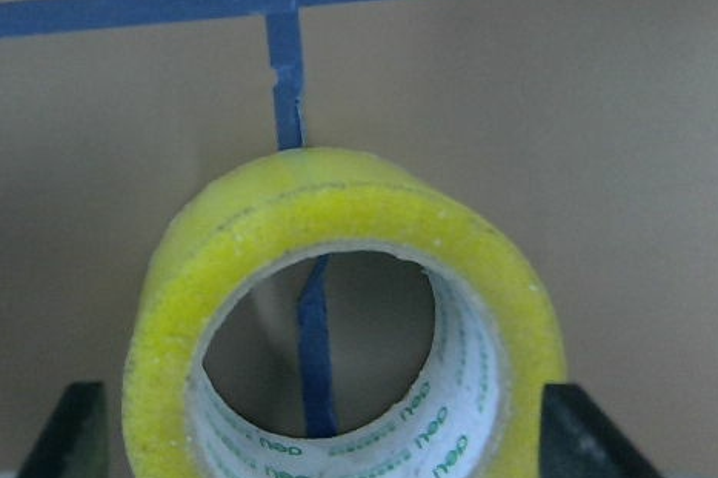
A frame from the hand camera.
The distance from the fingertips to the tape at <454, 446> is 6 cm.
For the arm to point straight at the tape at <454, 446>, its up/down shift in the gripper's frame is 3 cm down.
